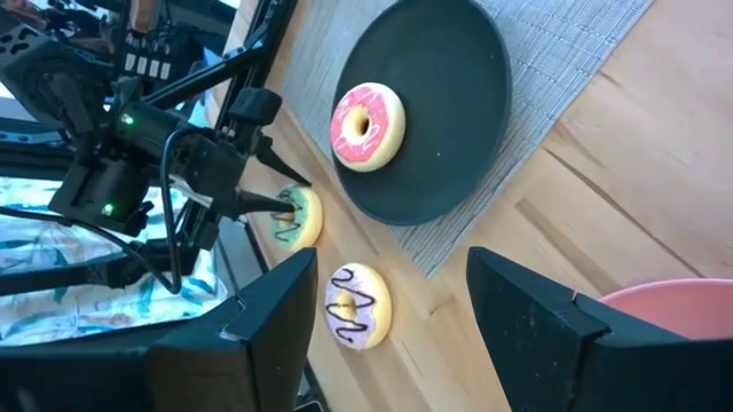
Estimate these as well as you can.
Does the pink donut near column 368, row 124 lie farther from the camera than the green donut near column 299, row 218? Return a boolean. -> False
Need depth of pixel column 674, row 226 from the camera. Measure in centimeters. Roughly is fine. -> 21
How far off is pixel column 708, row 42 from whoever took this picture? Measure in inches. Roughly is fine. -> 8
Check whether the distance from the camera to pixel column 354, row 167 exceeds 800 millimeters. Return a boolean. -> False
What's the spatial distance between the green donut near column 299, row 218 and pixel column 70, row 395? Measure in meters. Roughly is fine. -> 0.40
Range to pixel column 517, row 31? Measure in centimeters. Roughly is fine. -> 28
